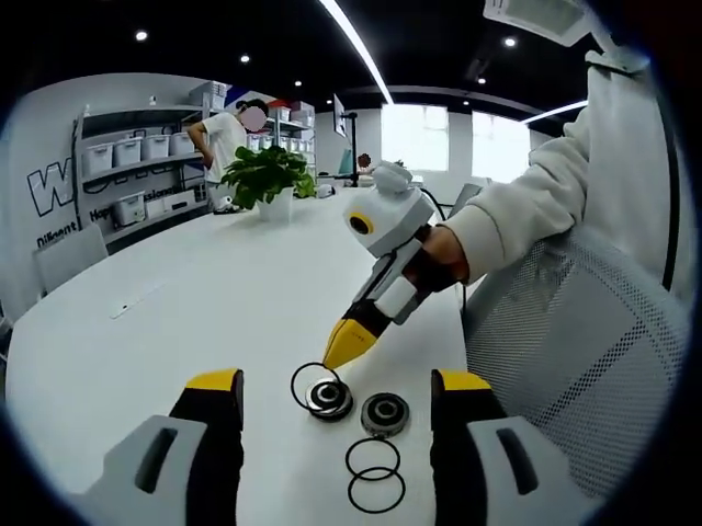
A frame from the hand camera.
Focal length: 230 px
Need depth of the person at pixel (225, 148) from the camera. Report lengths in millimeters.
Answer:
1358 millimeters
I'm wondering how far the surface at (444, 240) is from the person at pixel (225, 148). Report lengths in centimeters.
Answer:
172.1 centimeters
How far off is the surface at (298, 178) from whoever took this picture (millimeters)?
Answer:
796 millimeters
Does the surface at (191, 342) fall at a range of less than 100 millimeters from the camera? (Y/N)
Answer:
N
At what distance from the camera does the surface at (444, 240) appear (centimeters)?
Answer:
21.1 centimeters
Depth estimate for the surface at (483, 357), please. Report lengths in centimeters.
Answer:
24.9 centimeters
